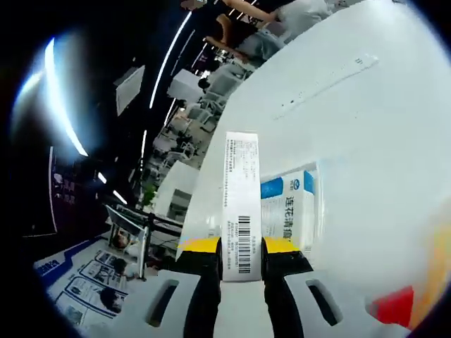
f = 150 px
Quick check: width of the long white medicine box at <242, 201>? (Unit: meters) 0.028 meters.
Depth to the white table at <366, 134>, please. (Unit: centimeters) 14.5 centimeters.
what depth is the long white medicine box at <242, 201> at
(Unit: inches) 4.3 inches.
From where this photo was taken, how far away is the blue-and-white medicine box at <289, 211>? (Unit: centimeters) 17.0 centimeters.
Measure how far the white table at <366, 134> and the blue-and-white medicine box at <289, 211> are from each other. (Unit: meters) 0.152 meters.
